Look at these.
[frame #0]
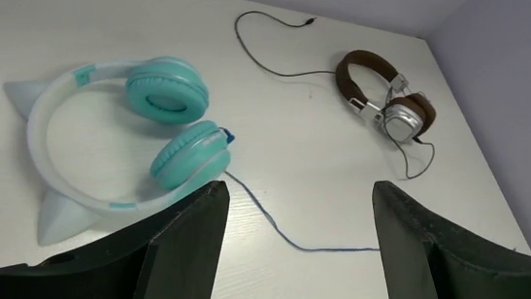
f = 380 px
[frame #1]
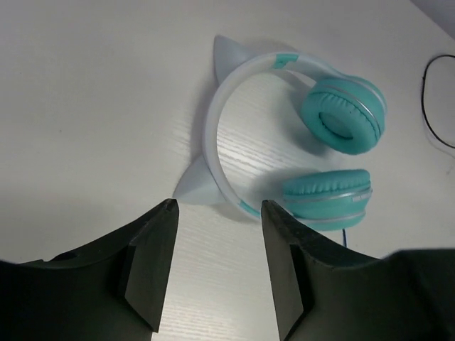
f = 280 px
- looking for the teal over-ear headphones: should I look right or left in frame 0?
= left
